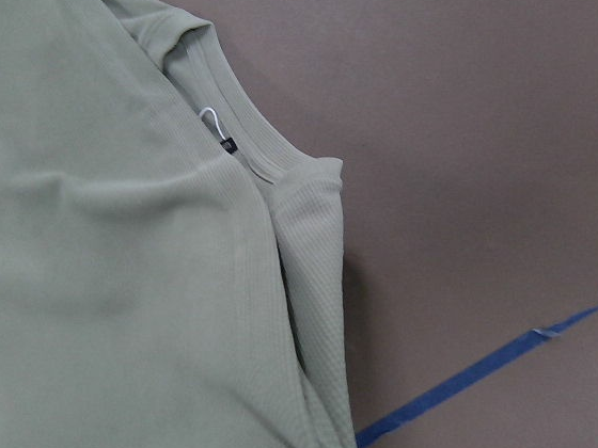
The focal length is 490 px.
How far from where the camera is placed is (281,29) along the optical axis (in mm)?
345

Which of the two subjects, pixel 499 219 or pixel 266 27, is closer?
pixel 499 219

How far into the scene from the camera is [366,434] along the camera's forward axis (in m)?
0.303

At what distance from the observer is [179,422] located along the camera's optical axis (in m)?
0.287

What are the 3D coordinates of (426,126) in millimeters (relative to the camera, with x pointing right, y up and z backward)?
(82, 63, -317)

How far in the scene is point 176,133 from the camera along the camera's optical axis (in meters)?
0.334

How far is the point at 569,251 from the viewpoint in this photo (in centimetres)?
29.2

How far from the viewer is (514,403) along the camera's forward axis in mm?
289

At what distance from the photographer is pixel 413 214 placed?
12.29 inches

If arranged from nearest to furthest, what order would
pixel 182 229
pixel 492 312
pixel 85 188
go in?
pixel 492 312, pixel 182 229, pixel 85 188

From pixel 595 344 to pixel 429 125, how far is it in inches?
6.45

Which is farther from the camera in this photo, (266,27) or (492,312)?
(266,27)

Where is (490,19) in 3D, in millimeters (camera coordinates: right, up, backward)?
(124, 132, -319)

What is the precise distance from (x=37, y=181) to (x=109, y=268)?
0.085m

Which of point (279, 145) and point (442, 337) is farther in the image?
point (279, 145)

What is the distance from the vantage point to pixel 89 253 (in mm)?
334

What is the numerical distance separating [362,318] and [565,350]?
0.120 m

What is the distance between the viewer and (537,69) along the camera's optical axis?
1.016 ft

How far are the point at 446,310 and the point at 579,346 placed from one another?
77 mm

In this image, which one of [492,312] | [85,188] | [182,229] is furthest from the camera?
[85,188]

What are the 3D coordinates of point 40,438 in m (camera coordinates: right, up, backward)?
(-0.166, -0.138, -0.317)

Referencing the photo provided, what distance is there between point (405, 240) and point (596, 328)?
121 millimetres

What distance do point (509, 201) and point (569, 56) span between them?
10.0 cm
